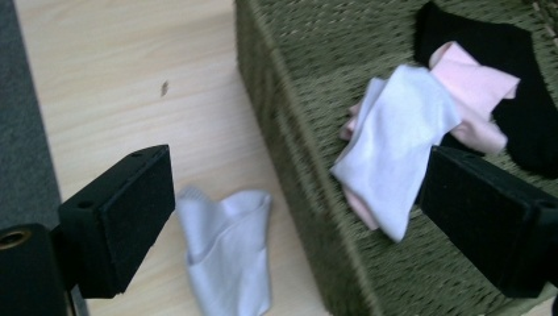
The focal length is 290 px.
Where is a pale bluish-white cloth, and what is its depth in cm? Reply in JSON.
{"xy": [227, 252], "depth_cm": 25.5}
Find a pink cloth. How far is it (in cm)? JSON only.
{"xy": [478, 88], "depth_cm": 29.8}
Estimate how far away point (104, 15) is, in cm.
29.2
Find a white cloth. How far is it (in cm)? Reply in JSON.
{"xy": [400, 140], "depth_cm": 25.8}
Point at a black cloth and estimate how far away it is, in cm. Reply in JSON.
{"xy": [527, 119], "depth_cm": 31.4}
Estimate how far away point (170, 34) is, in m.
0.295
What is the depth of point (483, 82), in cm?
29.9
